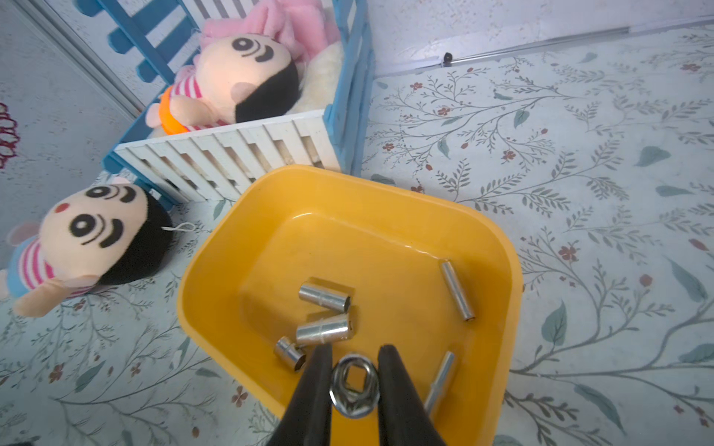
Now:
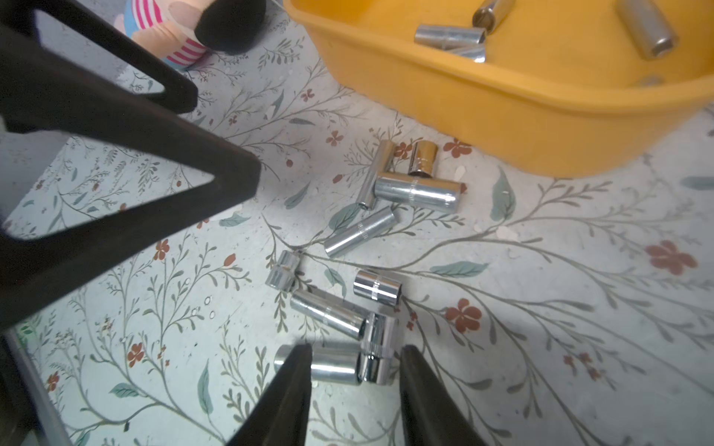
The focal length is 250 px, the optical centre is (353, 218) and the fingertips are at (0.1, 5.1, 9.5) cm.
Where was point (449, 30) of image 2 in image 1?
[323, 293]
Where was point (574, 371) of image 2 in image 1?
out of view
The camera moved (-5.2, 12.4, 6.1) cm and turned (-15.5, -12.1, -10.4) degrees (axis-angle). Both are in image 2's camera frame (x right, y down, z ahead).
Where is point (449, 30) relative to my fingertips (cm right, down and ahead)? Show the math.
Match in image 1: (323, 293)
Lens distortion: small, but non-square pixels can throw off triangulation
Depth by eye ≈ 17.8 cm
Right of the camera ≈ 6.9 cm
Down from the camera ≈ -12.5 cm
From the fingertips = (right, down, depth) − fingertips = (6.9, -12.5, 17.8) − (0.1, 5.1, 9.5) = (6.8, -17.6, 8.3) cm
Is that point where the fingertips would close? no
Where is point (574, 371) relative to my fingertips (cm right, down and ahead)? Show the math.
Match in image 1: out of view, so can't triangulate
Depth by eye ≈ 10.7 cm
Right of the camera ≈ 9.5 cm
Down from the camera ≈ 6.1 cm
From the fingertips = (right, down, depth) − fingertips = (9.5, 6.1, 10.7) − (0.1, 5.1, 9.5) = (9.4, 1.0, 1.2) cm
Is that point where the fingertips would close? no
